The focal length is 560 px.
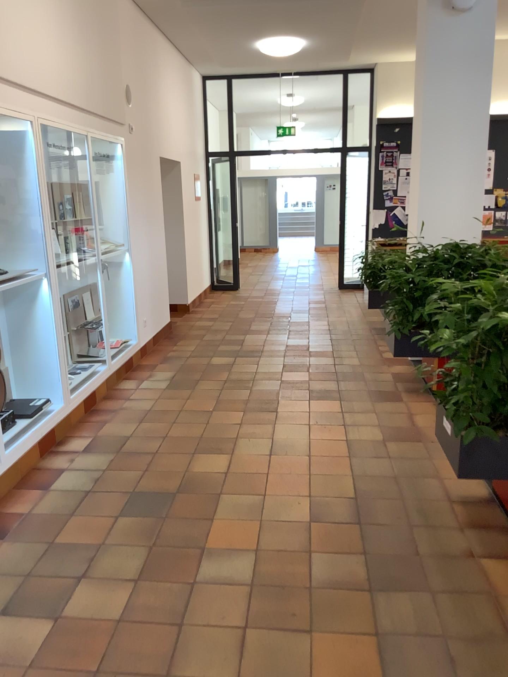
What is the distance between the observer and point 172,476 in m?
3.36

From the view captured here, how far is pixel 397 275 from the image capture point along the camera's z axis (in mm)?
4664

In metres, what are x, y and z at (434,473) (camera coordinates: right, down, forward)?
(1.07, 0.84, 3.31)

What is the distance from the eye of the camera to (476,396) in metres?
2.47

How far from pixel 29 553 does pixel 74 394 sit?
5.53 feet

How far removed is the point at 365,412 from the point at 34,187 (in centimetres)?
285

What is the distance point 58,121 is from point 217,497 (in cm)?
272

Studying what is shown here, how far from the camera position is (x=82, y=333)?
443 centimetres

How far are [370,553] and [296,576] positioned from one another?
39 centimetres

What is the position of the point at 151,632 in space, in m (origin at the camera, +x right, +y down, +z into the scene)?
(-0.39, 1.16, 2.15)

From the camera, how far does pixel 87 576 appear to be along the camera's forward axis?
2475 millimetres

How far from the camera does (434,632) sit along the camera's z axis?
2111 millimetres

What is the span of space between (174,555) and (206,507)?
425mm

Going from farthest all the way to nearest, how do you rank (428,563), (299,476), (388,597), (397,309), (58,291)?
1. (397,309)
2. (58,291)
3. (299,476)
4. (428,563)
5. (388,597)

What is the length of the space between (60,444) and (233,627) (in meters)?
2.07

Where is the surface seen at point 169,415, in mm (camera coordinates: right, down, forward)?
(-644, 648, 4297)

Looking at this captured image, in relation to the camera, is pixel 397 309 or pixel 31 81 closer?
pixel 31 81

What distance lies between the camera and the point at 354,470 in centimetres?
337

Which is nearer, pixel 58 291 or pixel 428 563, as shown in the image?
pixel 428 563

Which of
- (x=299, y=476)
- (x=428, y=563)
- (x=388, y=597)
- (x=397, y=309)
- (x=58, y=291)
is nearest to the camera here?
(x=388, y=597)

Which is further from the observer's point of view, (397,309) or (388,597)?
(397,309)

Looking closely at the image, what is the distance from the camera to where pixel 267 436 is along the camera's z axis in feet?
12.8

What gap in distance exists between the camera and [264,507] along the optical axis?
2.99 m
